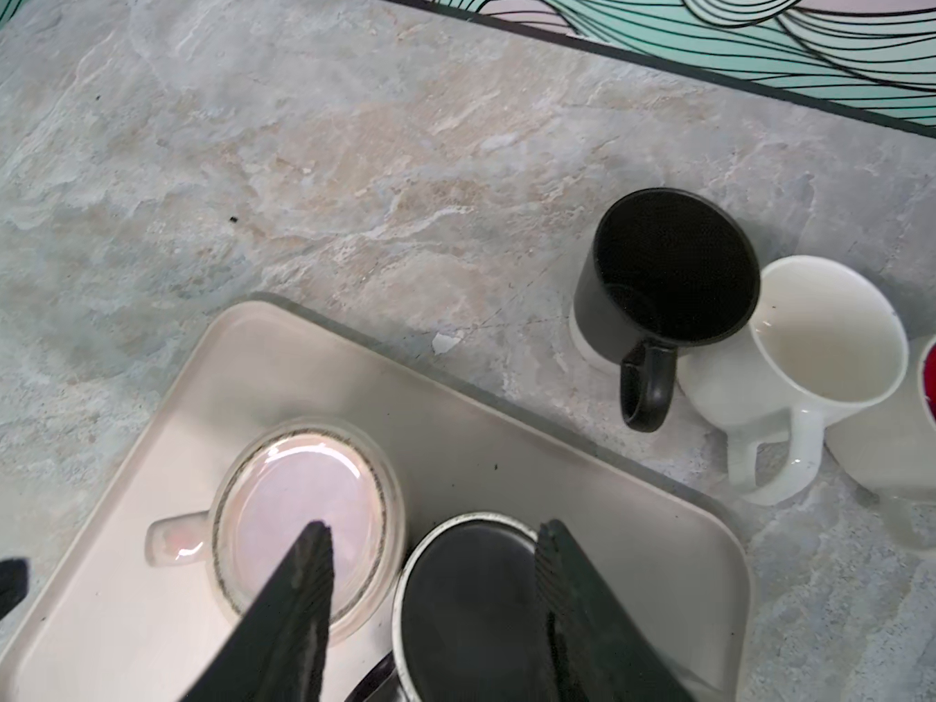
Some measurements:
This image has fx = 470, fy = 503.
In which lateral direction, left or right, does the black mug @ column 668, row 281 sit relative to the gripper?
The side of the gripper that the black mug @ column 668, row 281 is on is the right.
Work out how much the end effector should move sideways and vertically to point at the tray @ column 123, row 630.
To face the tray @ column 123, row 630 head-on, the hand should translate 0.18 metres to the left and 0.21 metres down.
Along the tool's pointing axis, how far past the tip is the black mug @ column 668, row 281?
Depth-wise, along the approach, the black mug @ column 668, row 281 lies in front of the fingers by 0.22 metres.
please estimate depth for the handle @ column 650, row 362
The handle @ column 650, row 362 is at a depth of 0.25 metres.
How much does the wrist need to advance for the fingertips to be even with the white mug @ column 844, row 336?
The forward distance from the fingertips along the tool axis to the white mug @ column 844, row 336 is 0.18 metres.
How much further along its pointing direction must the tool tip go to reach the level of the tray @ column 123, row 630?
Along where the gripper points, the separation between its tips and the tray @ column 123, row 630 is 0.10 metres.
